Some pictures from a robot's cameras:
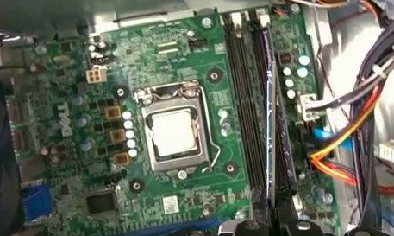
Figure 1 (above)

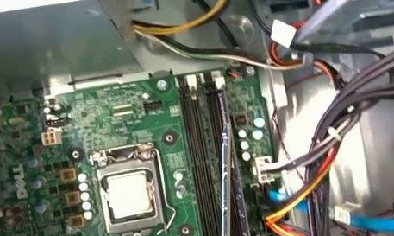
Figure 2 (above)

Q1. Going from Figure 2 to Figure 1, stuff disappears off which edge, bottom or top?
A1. Top.

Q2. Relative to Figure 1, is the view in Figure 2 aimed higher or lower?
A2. Higher.

